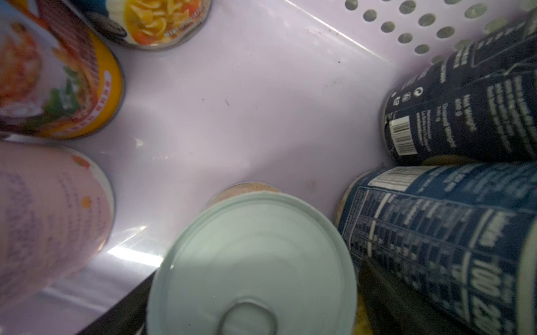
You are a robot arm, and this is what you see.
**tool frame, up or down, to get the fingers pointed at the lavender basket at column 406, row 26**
Up

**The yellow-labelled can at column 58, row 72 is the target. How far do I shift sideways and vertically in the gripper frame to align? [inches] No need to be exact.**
Left 4 inches, up 3 inches

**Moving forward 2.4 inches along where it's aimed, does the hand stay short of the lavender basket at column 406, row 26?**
Yes

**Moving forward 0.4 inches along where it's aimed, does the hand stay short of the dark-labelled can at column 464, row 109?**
Yes

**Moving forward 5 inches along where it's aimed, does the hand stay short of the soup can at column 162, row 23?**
No

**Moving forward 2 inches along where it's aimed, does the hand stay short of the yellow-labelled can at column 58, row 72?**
No

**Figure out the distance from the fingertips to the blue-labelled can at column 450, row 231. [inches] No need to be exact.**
3 inches

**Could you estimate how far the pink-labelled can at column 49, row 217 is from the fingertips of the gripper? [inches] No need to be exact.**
4 inches

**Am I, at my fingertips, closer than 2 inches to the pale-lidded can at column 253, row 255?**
Yes

